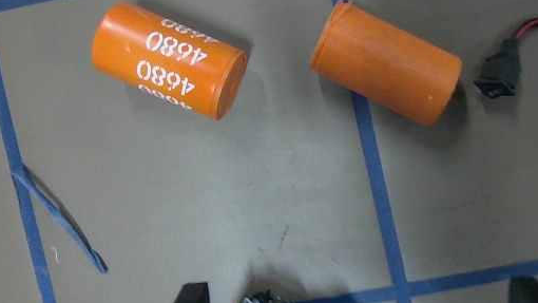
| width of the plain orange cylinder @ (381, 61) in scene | 4 cm |
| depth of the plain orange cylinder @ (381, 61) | 27 cm |
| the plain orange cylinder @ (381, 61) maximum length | 8 cm |
